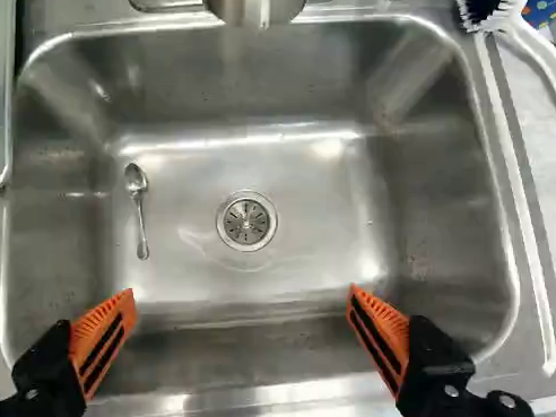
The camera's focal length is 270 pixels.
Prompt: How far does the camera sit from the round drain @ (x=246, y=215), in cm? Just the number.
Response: 51.2

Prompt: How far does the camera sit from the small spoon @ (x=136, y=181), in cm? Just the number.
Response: 48.9

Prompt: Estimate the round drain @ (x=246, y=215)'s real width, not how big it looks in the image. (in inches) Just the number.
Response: 4.4

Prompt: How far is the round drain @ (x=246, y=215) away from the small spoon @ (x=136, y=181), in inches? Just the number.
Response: 8.3

